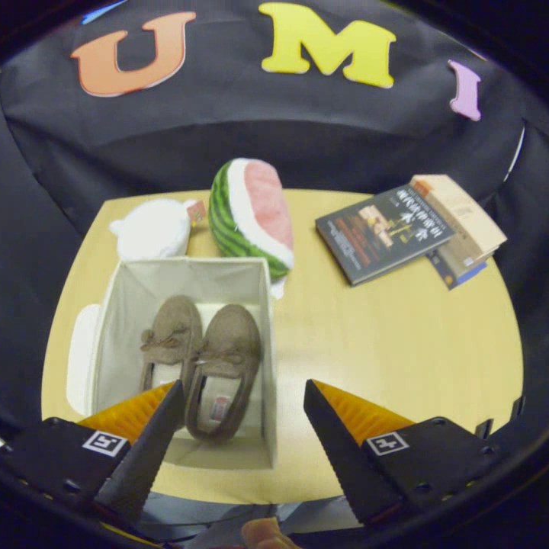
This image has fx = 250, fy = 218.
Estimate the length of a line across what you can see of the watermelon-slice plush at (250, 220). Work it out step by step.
Physical span ≈ 14.0 cm
Edges: (210, 230), (287, 211)
Apparent span = √((287 - 210)² + (230 - 211)²) = 79 px
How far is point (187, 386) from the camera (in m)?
0.320
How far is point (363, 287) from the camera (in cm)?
46.0
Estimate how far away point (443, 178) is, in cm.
49.6
